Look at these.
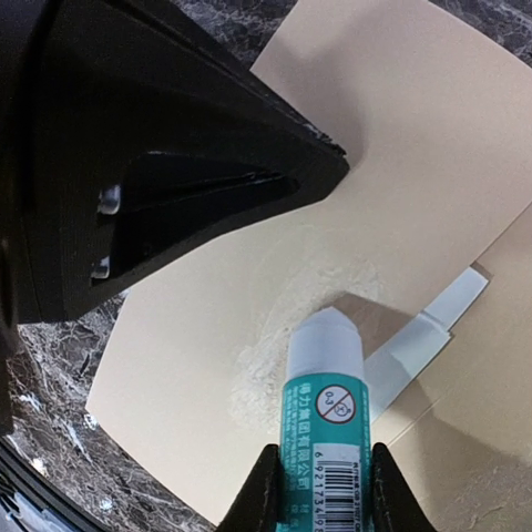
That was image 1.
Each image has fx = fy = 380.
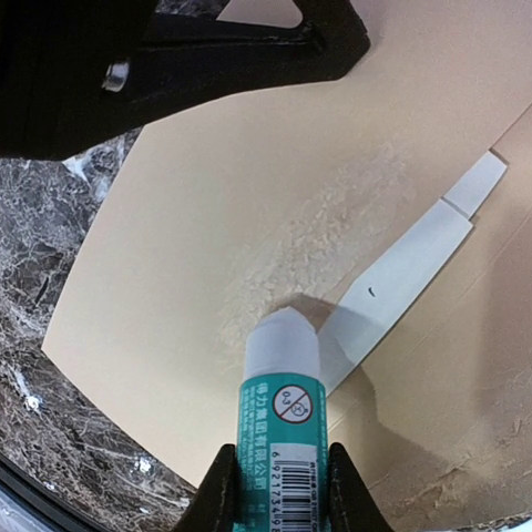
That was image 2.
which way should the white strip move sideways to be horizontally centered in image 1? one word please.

left

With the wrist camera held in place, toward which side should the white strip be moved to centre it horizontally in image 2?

left

